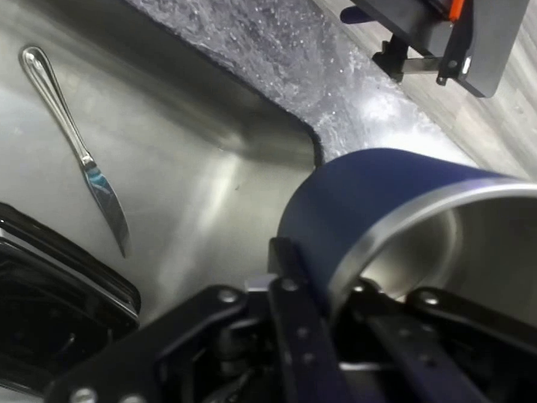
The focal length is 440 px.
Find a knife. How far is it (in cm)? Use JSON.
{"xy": [77, 138], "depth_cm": 41.9}
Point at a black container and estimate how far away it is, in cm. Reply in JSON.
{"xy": [23, 308], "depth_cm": 39.1}
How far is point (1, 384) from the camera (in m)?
0.401
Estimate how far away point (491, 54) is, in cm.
59.3
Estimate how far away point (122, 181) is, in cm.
45.7
